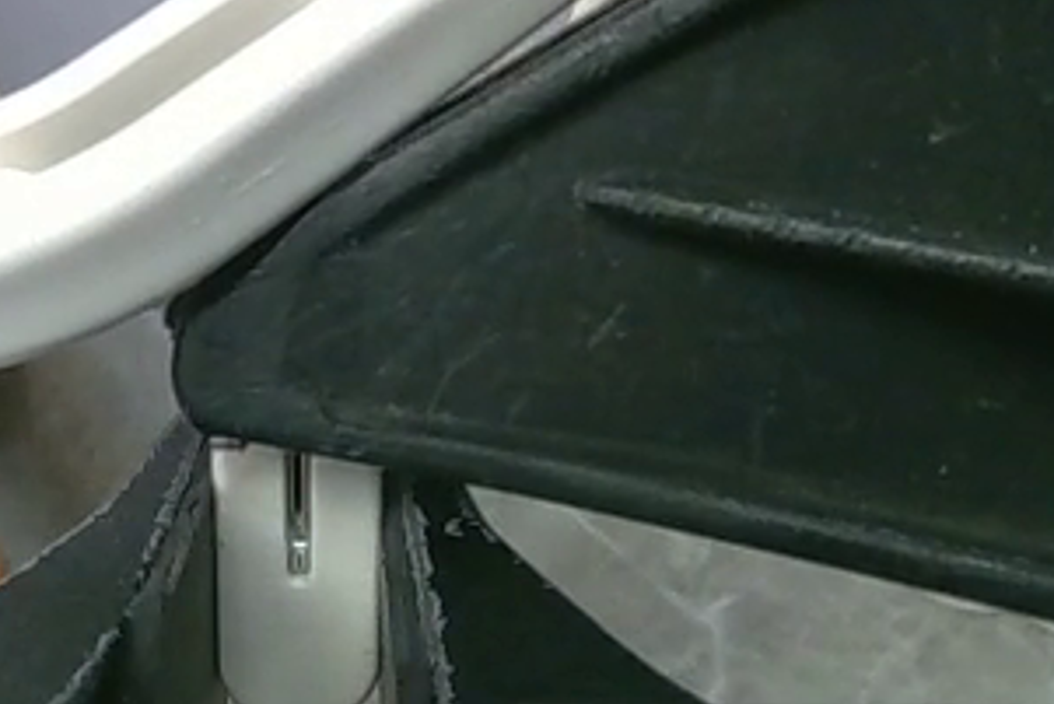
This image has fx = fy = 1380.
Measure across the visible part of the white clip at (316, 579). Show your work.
Real size ≈ 1.1 cm
Edge pixels: (218, 579), (376, 579)
Size in the image = 376 - 218 = 158 px
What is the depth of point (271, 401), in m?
0.11
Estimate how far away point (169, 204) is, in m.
0.11
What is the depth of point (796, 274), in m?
0.10
